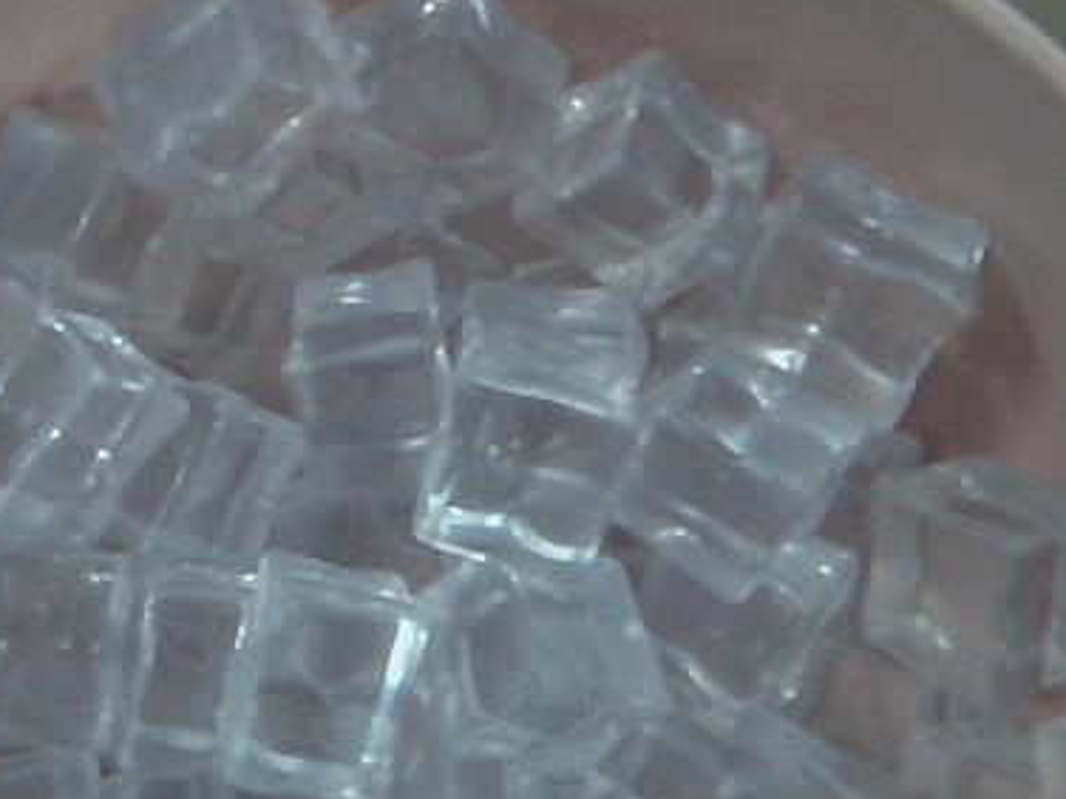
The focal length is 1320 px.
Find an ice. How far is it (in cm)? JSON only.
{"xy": [985, 559], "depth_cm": 16.1}
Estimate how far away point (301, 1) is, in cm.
15.7
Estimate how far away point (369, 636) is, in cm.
16.6
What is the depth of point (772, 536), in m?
0.161
